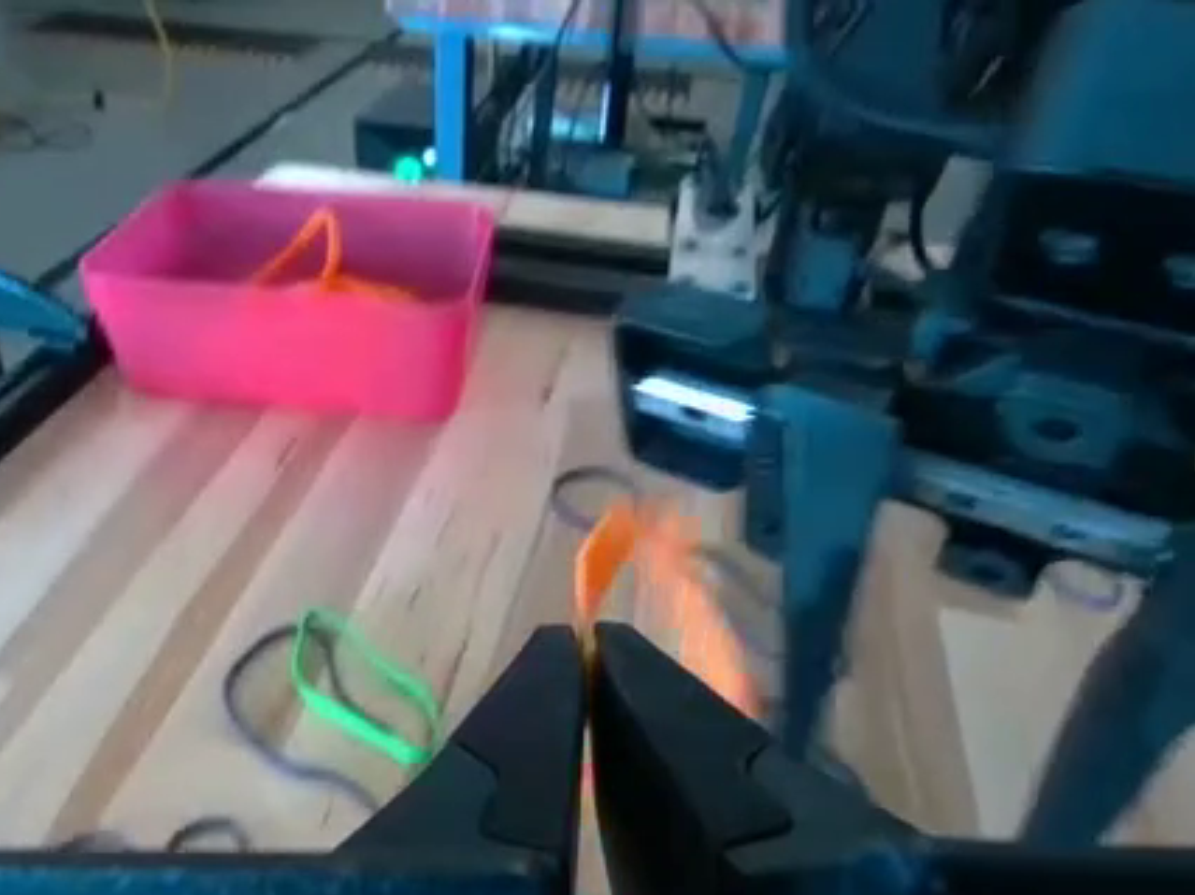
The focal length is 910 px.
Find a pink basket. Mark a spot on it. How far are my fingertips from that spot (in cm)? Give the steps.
Where the fingertips would meet: pixel (589, 671), depth ~ 11.0 cm
Pink basket: pixel (223, 338), depth ~ 42.7 cm
Forward = object depth - fingertip depth = 42.7 - 11.0 = 31.7 cm
Right of the fingertips ~ -14.3 cm
Down from the fingertips ~ -10.1 cm
Straight-line distance = sqrt(forward**2 + right**2 + down**2) = sqrt(31.7**2 + (-14.3)**2 + (-10.1)**2) = 36.2 cm
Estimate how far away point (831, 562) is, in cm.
17.2
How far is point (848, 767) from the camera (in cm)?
30.0
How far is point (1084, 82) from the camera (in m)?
0.14
